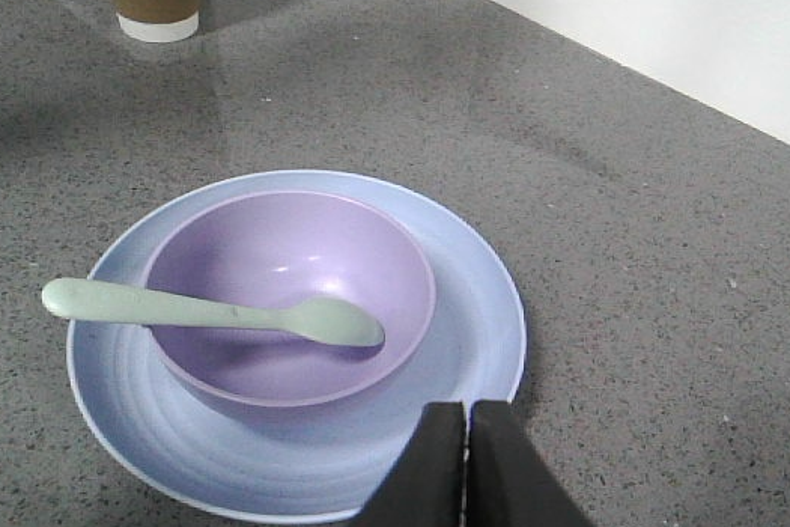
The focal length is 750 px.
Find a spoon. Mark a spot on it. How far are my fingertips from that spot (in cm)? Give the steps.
Where the fingertips would meet: pixel (470, 453), depth: about 12.0 cm
Spoon: pixel (325, 319), depth: about 36.8 cm
Forward = object depth - fingertip depth = 36.8 - 12.0 = 24.8 cm
Right of the fingertips: about -7.1 cm
Down from the fingertips: about -0.4 cm
Straight-line distance = sqrt(forward^2 + right^2 + down^2) = sqrt(24.8^2 + (-7.1)^2 + (-0.4)^2) = 25.8 cm
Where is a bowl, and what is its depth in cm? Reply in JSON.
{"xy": [271, 249], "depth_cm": 40.5}
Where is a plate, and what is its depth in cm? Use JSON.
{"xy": [285, 470], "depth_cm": 33.5}
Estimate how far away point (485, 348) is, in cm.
39.2
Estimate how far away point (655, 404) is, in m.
0.399
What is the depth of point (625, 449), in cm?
37.6
